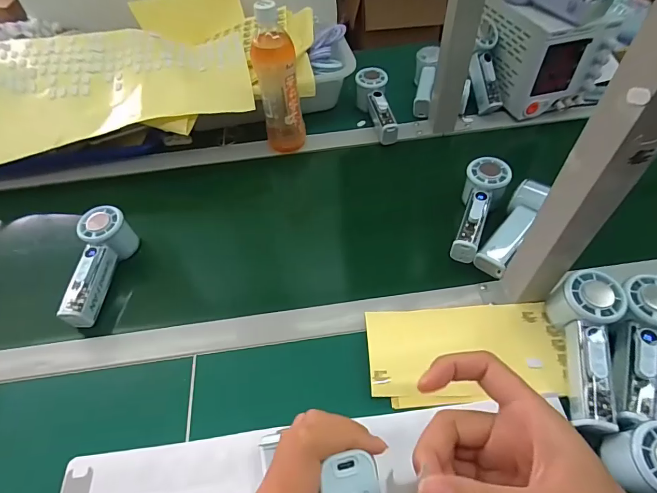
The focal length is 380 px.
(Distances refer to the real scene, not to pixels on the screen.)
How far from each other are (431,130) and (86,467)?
648 millimetres

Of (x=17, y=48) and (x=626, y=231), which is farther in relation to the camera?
(x=626, y=231)

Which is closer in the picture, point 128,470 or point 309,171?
point 128,470

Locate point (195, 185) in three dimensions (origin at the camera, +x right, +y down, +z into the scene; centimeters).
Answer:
(-36.8, -16.8, 105.6)

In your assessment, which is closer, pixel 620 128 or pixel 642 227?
pixel 620 128

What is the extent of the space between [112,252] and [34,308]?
12.14 inches

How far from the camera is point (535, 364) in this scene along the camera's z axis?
0.408 m

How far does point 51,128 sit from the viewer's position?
1.928 ft

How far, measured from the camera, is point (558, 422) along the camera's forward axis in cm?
18.9

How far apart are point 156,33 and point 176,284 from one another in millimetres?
664

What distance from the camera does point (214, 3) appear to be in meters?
0.726

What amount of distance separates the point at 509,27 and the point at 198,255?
3.009 feet

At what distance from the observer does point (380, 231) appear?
3.349ft

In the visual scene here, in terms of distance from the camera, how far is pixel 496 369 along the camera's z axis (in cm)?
21.2

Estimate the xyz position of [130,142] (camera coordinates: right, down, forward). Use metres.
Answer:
(-0.348, -0.182, 0.672)

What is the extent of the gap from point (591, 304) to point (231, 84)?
0.568 meters

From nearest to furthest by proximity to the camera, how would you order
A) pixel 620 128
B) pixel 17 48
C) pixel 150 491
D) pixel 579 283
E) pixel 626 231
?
pixel 620 128 < pixel 150 491 < pixel 579 283 < pixel 17 48 < pixel 626 231

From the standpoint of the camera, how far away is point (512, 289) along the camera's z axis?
17.67 inches

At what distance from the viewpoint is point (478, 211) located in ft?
1.649

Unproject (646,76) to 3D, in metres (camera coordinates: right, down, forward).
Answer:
(0.204, -0.109, 0.246)

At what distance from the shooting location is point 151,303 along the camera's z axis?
106.5cm

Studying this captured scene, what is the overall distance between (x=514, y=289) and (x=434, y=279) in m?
0.480

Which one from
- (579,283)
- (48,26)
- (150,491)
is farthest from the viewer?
(48,26)
